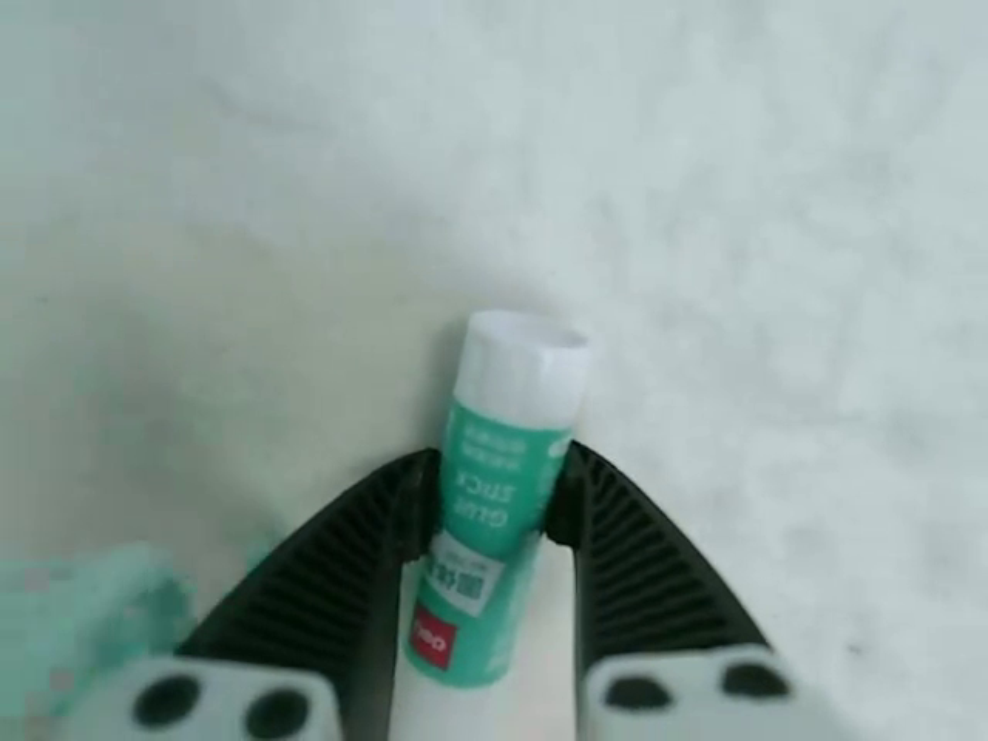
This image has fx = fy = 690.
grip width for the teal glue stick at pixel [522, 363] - 2.1 centimetres
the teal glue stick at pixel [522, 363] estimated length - 8.0 centimetres
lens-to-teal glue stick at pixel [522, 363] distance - 12.3 centimetres
